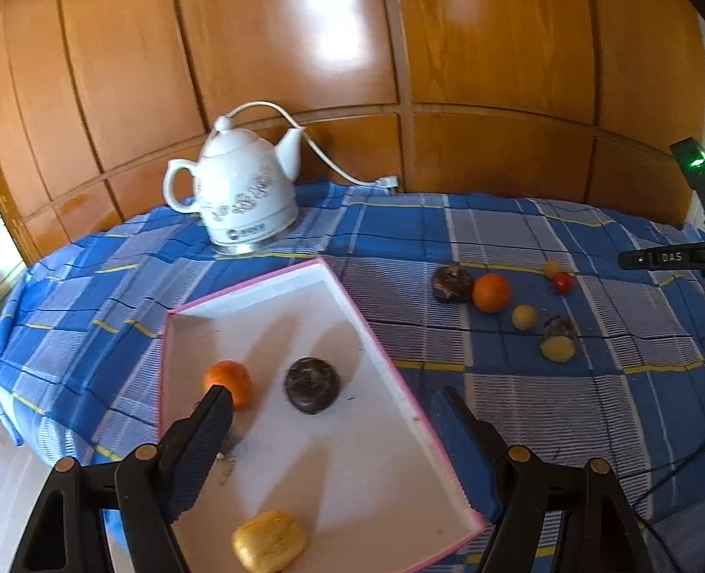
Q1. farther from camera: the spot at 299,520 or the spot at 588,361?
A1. the spot at 588,361

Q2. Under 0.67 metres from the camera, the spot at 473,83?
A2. yes

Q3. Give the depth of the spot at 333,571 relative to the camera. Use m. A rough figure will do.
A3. 0.13 metres

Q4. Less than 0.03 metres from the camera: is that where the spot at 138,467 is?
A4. no

